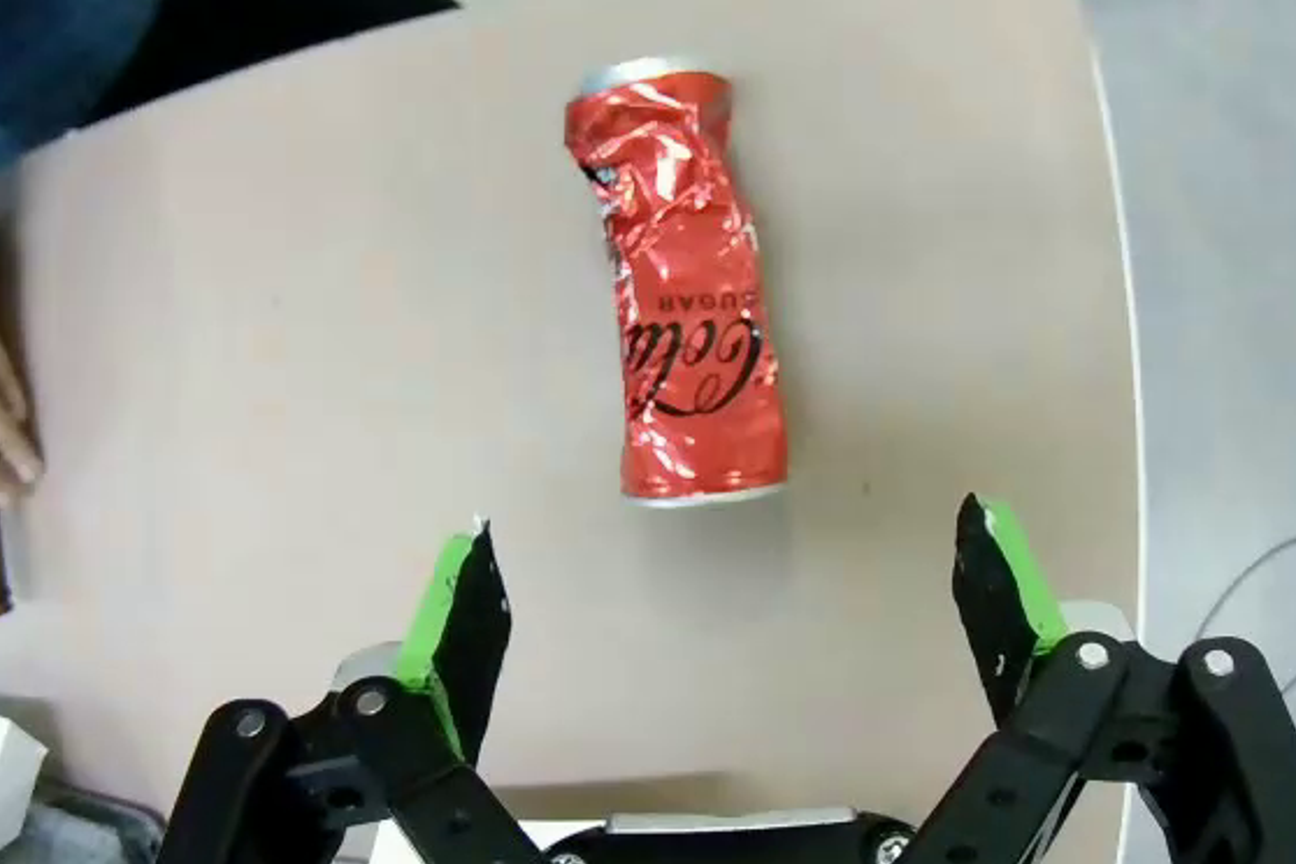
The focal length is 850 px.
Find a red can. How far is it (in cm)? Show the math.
Position in the image: (644, 121)
Opposite edges: (641, 61), (712, 499)
Size in pixels = √((712 - 641)² + (499 - 61)²) = 444 px
Real size ≈ 12.3 cm
Distance from the camera = focal length · real size / size in pixels = 850 · 12.3 / 444 = 23.5 cm
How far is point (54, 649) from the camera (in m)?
0.321
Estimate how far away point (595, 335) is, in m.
0.280
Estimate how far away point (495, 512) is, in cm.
28.6
